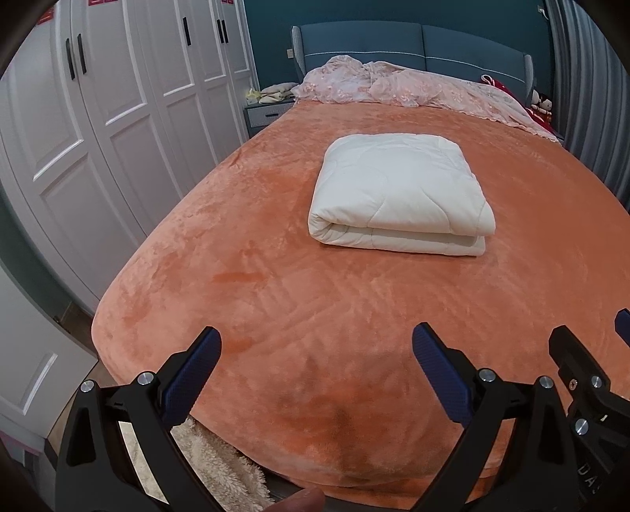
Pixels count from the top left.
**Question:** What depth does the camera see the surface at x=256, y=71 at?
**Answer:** 64.5 inches

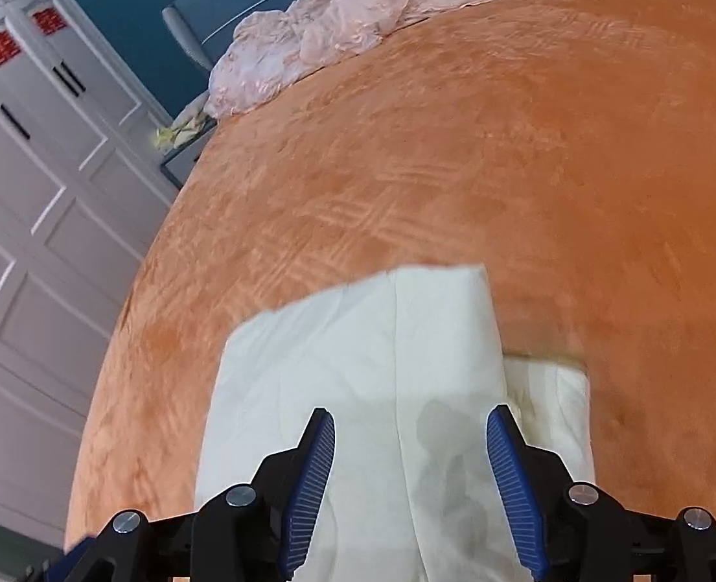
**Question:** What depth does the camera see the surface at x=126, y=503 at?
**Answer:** 16.4 inches

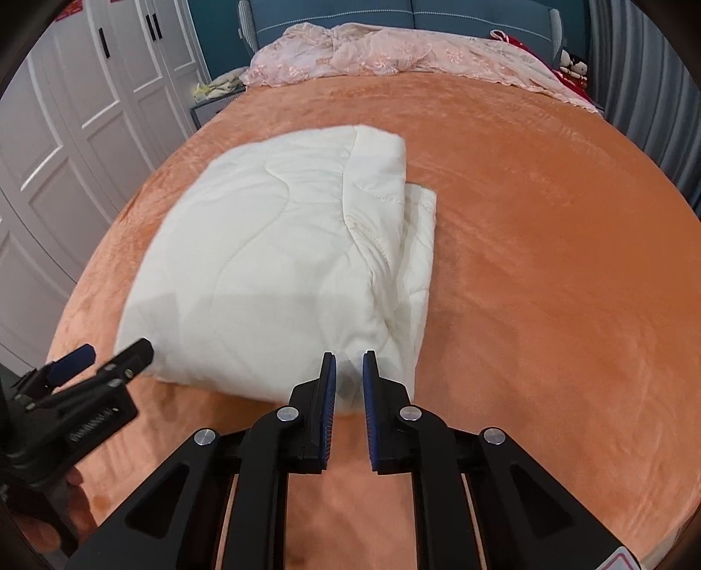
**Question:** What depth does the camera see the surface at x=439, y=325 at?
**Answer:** 8.1 inches

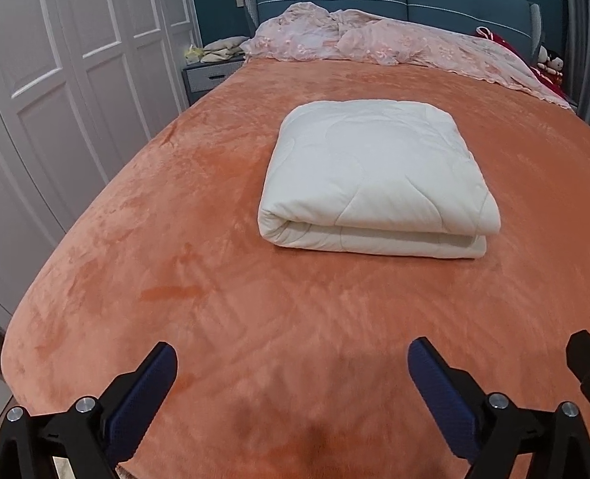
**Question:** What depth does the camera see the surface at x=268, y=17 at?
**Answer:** 54.3 inches

